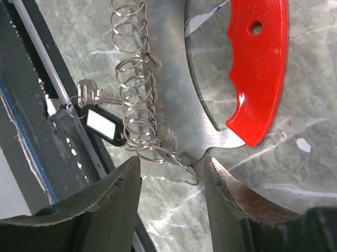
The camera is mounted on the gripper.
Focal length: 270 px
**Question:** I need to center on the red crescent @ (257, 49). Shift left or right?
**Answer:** Right.

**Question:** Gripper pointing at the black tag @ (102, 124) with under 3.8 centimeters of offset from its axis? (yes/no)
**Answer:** No.

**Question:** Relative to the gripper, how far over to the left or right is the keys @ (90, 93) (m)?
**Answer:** 0.066 meters left.

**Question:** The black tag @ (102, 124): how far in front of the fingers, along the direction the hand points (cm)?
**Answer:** 5.3 centimeters.

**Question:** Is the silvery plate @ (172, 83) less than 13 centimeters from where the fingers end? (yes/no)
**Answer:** Yes.

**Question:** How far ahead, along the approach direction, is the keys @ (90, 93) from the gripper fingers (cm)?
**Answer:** 7.3 centimeters.

